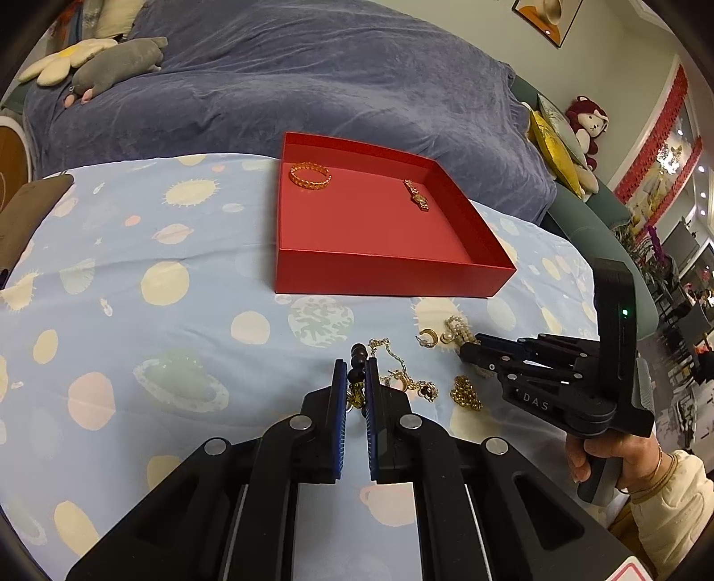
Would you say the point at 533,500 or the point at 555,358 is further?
the point at 555,358

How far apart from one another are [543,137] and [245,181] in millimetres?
1489

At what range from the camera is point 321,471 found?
0.058m

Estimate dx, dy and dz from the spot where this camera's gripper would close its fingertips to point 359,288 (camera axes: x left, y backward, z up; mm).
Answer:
(0, -104, 45)

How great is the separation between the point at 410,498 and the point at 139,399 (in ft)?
0.641

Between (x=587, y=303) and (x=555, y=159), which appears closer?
(x=587, y=303)

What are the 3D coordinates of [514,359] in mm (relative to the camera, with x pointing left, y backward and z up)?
(-123, -191, -47)

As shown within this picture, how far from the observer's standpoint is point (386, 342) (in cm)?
22.5

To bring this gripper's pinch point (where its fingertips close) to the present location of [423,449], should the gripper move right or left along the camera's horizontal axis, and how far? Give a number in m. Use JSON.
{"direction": "right", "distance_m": 0.016}

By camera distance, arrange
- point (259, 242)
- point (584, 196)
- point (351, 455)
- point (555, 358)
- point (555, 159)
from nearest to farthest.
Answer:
point (351, 455)
point (555, 358)
point (259, 242)
point (555, 159)
point (584, 196)

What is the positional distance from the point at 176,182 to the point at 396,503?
39.1 centimetres

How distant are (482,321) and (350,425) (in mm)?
183

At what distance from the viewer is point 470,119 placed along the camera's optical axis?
3.153 feet

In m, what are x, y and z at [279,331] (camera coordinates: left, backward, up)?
(0.059, -0.199, -0.023)

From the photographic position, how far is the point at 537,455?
0.633 ft

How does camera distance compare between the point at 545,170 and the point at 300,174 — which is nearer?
the point at 300,174

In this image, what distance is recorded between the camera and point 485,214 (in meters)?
0.455

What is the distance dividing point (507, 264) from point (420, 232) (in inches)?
4.60

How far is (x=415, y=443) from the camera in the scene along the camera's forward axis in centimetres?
6.5

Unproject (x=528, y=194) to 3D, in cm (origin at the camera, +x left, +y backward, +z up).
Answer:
(-72.2, -95.4, 45.0)

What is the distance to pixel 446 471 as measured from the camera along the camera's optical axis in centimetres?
5.2

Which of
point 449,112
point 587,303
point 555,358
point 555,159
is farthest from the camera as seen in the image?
point 555,159

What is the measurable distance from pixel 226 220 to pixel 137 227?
0.101m

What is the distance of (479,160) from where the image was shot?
2.735ft

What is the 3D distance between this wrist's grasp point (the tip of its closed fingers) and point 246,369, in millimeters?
89

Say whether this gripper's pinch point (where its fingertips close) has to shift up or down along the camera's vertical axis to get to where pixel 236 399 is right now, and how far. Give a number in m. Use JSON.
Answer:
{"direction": "down", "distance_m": 0.029}

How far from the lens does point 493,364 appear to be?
200mm
